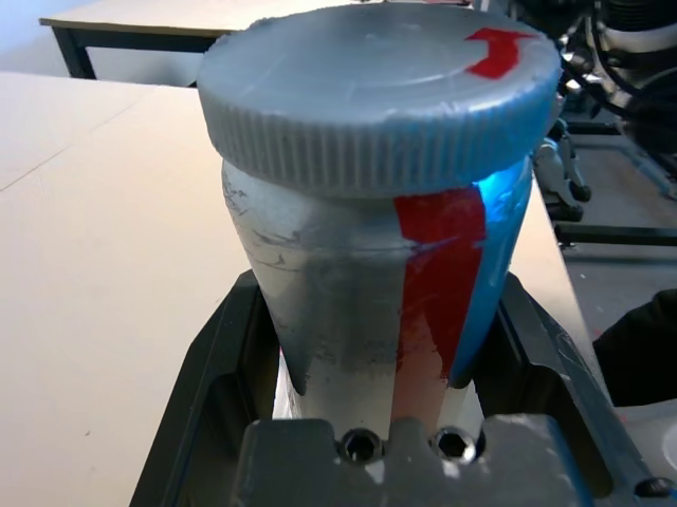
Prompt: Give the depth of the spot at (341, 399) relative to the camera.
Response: I'd say 89 millimeters.

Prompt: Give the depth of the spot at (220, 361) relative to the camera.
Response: I'd say 79 millimeters.

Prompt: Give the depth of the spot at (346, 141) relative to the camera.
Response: I'd say 52 millimeters.

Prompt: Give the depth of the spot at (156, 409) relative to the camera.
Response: I'd say 261 millimeters.

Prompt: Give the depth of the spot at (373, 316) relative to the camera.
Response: I'd say 71 millimeters.

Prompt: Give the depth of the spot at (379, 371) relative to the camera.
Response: I'd say 81 millimeters.

